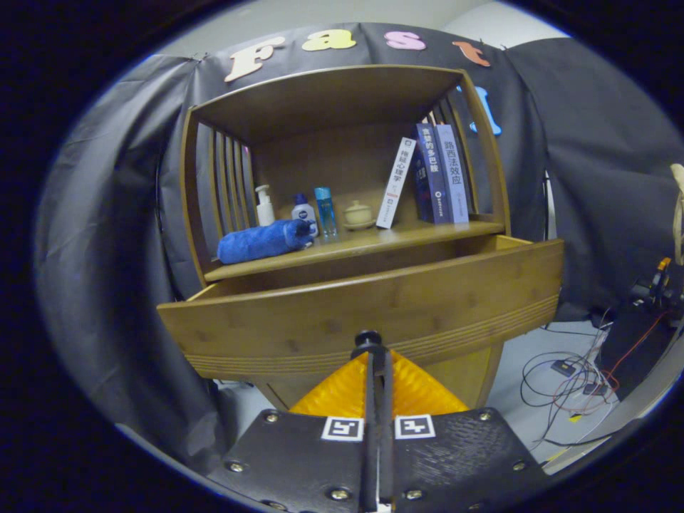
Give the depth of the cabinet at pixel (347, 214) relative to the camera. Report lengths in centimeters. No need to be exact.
58cm

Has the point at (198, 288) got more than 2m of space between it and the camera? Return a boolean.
false

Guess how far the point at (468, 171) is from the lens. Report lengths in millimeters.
403mm

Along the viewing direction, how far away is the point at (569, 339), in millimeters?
610mm

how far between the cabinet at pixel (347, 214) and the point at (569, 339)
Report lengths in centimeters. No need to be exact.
115cm

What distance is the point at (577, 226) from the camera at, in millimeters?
666mm

